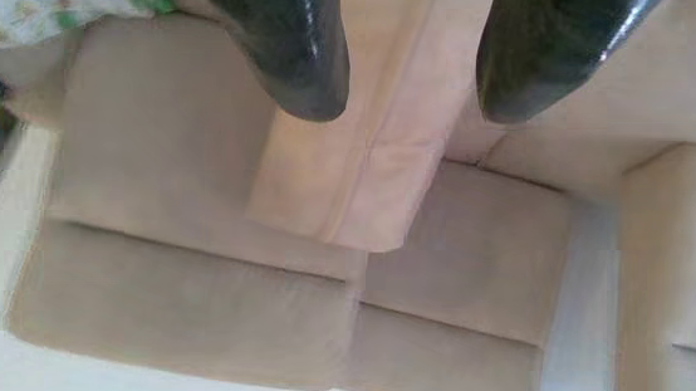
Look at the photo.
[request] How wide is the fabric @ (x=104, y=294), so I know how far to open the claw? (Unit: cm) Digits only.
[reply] 20
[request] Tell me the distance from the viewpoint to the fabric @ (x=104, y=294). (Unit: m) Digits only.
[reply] 0.85
